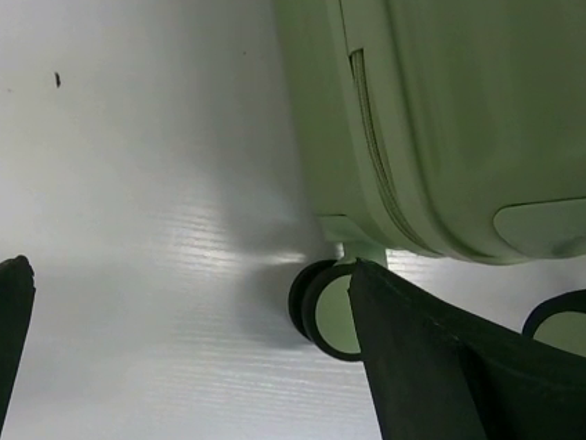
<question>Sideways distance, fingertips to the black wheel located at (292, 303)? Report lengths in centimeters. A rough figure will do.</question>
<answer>right 6</answer>
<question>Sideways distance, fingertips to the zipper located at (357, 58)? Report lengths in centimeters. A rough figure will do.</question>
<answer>right 7</answer>
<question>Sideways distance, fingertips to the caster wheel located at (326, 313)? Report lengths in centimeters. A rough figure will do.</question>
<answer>right 7</answer>
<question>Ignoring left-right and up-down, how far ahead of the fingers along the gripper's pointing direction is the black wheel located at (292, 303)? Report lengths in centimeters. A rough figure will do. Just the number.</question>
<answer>9</answer>
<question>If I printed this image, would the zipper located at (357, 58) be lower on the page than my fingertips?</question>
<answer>no</answer>
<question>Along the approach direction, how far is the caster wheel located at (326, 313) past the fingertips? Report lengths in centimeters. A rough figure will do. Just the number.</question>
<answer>7</answer>
